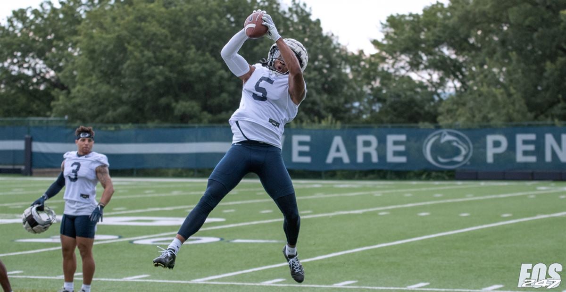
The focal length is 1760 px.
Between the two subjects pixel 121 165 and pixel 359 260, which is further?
pixel 121 165

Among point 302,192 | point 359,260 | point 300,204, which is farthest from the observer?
point 302,192

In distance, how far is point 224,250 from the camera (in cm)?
2675

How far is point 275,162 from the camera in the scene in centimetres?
1468

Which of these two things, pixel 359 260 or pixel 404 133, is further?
pixel 404 133

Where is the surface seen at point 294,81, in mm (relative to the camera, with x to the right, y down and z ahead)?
(92, -538, 14664)

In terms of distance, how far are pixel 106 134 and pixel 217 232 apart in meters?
43.1

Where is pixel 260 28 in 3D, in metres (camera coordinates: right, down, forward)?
(-0.19, -0.96, 14.38)

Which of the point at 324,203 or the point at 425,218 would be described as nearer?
the point at 425,218

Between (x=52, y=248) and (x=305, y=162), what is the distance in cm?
4313

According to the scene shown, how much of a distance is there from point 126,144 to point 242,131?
59.4 meters

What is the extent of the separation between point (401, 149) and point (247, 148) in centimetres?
5457

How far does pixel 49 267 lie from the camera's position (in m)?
23.6

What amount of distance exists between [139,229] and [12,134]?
41772 mm

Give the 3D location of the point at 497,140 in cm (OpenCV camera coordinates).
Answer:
(811, -20, 6656)

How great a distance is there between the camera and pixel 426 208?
41.5 m

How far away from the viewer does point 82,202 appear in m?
19.3

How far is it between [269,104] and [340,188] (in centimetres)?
4419

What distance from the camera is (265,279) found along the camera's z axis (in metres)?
21.5

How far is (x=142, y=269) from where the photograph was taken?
23219 mm

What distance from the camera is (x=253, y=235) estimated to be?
100ft

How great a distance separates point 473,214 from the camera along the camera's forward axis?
125 feet

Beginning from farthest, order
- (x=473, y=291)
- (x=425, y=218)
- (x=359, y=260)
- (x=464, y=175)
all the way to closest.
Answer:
(x=464, y=175) > (x=425, y=218) > (x=359, y=260) > (x=473, y=291)
